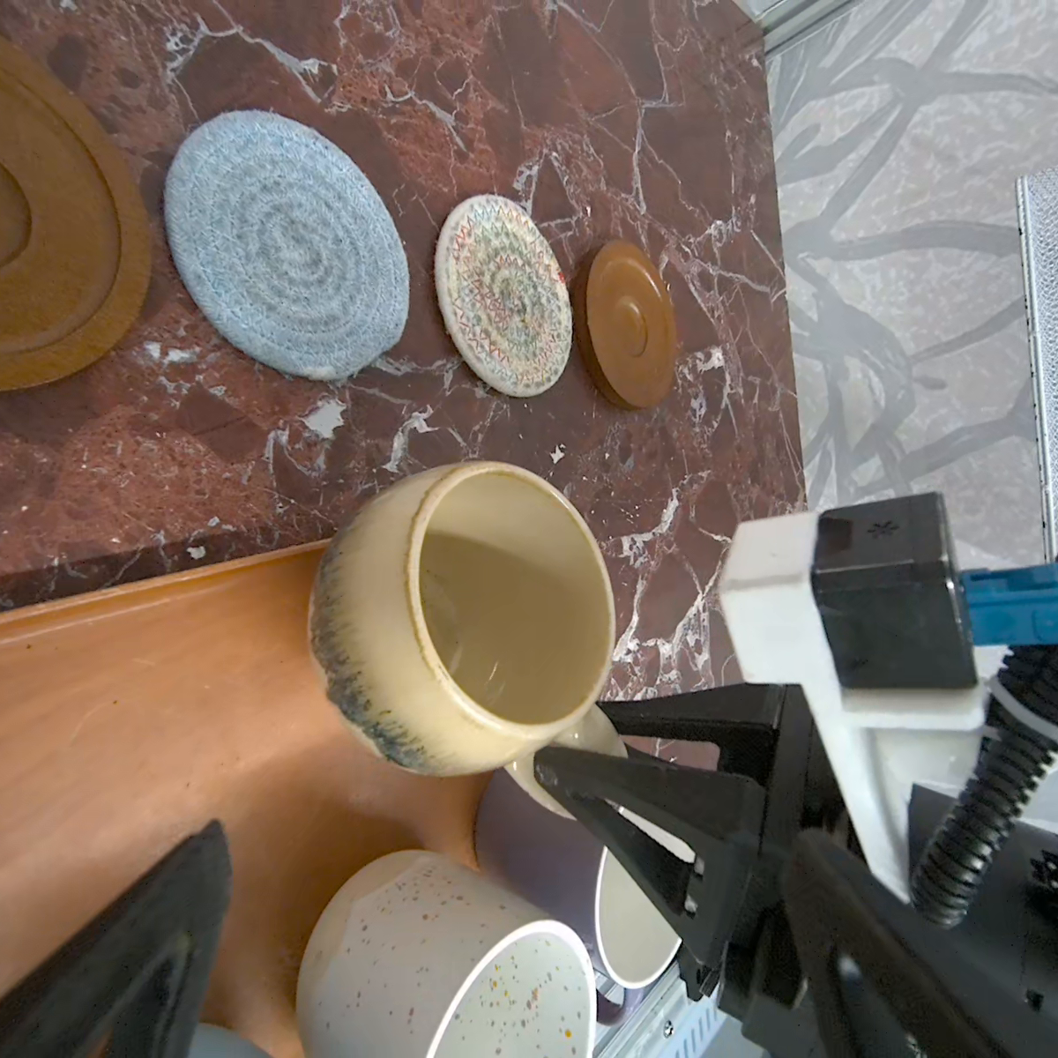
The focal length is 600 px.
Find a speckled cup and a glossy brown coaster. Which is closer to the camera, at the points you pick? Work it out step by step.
Speckled cup: pixel (441, 972), depth ≈ 19.7 cm
Glossy brown coaster: pixel (623, 302), depth ≈ 42.2 cm
Compare the depths: 19.7 < 42.2
Closer to the camera: speckled cup
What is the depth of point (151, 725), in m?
0.22
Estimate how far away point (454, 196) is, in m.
0.33
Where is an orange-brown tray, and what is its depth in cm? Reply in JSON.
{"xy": [41, 740], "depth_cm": 19.5}
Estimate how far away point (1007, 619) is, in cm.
11.9
